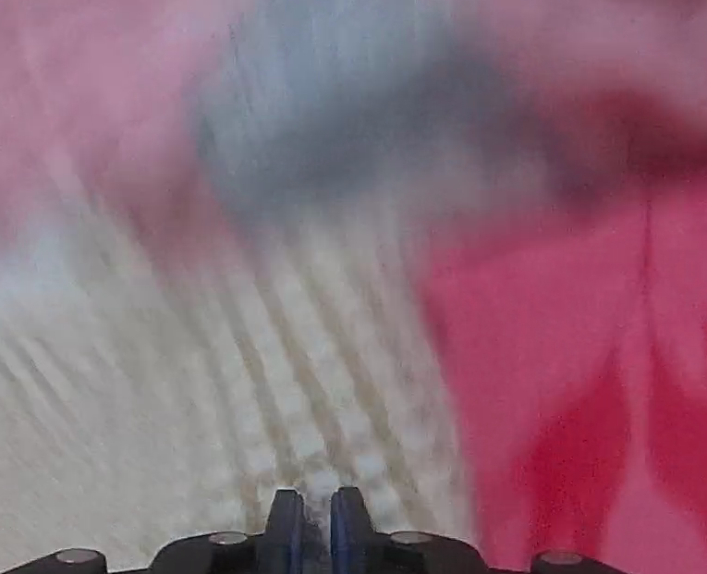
Please give distance of pixel <229, 11> from pixel <58, 323>. Give it in cm. Number only.
Answer:
22.4
Distance of pixel <106, 433> from the lens? Give it in cm. Number only.
Answer:
25.3
distance from camera to pixel <242, 143>? Give it in cm. Number only.
Answer:
31.9
Estimate the camera's range to pixel <229, 11>. Give it in cm. Number only.
Answer:
41.1
how far pixel <414, 40> from pixel <106, 433>
Give it in cm. Number only.
Answer:
20.6
